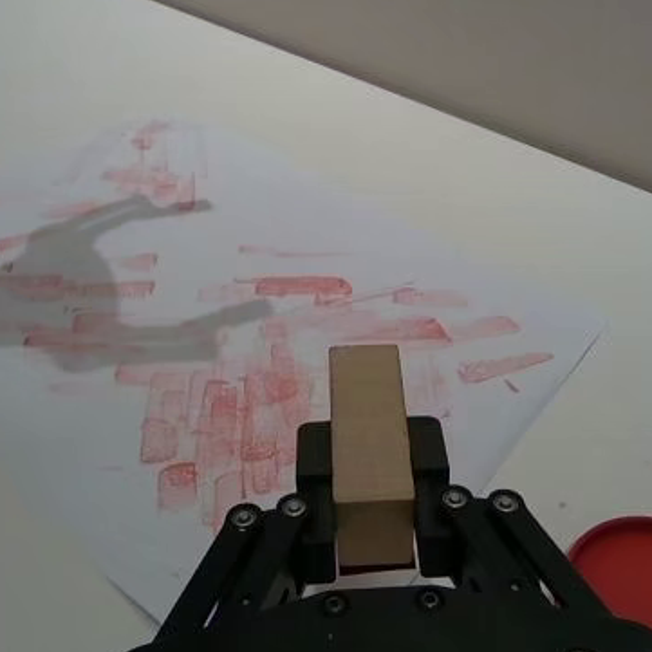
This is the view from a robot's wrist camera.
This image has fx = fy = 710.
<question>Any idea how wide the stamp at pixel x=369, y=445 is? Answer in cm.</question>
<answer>1.7 centimetres</answer>
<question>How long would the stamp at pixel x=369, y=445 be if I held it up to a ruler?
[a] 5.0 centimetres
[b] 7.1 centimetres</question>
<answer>a</answer>
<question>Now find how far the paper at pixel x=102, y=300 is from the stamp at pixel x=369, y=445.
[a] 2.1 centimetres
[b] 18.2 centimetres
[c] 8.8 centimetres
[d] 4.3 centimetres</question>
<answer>b</answer>
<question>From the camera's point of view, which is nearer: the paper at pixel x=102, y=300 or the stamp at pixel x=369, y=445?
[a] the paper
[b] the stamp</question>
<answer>b</answer>
